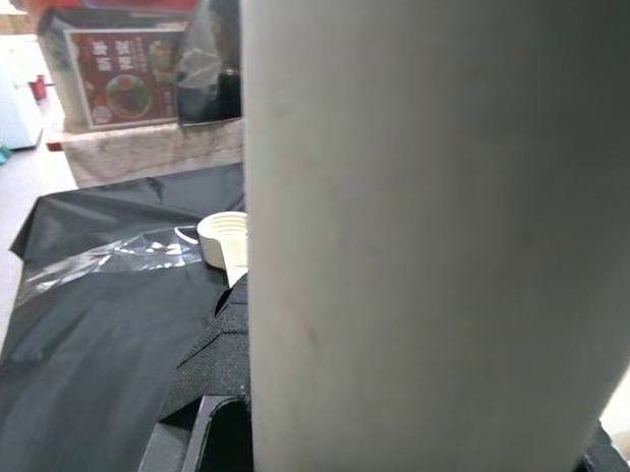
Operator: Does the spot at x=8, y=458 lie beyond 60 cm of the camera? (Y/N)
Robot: N
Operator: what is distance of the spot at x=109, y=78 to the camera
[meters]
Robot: ~0.823 m
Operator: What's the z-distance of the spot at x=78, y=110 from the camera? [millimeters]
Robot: ~835 mm
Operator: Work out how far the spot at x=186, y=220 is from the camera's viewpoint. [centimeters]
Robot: ~47.2 cm
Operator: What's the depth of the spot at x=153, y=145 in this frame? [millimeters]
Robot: ~869 mm
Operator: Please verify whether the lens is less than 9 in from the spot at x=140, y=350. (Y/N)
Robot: N
